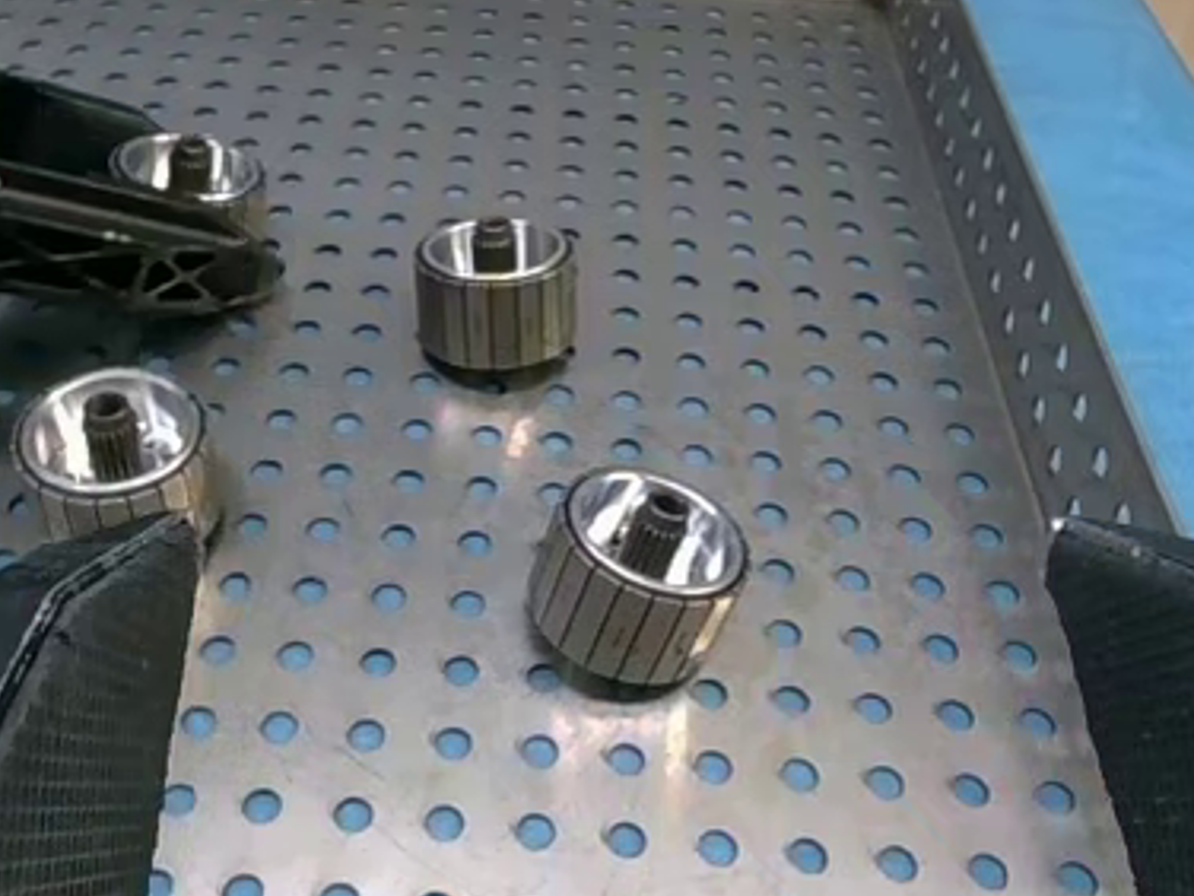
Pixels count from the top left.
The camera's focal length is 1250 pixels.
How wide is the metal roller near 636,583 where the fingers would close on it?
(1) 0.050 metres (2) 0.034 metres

(2) 0.034 metres

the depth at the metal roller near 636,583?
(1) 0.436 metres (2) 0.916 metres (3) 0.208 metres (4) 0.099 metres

(3) 0.208 metres

